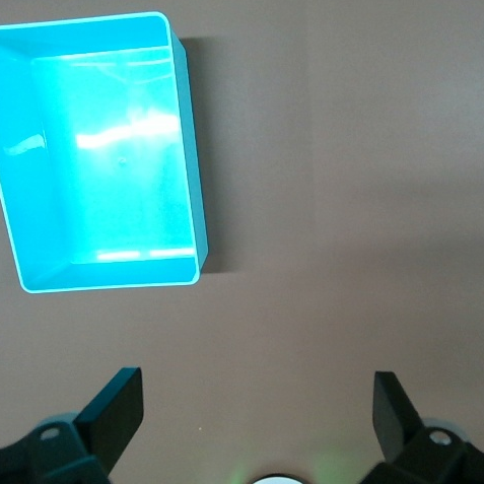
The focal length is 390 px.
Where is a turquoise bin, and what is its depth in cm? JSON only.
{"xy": [84, 106], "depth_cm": 55.5}
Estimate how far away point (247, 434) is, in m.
0.68
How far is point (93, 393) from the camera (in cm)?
66.5
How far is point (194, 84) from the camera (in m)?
0.55
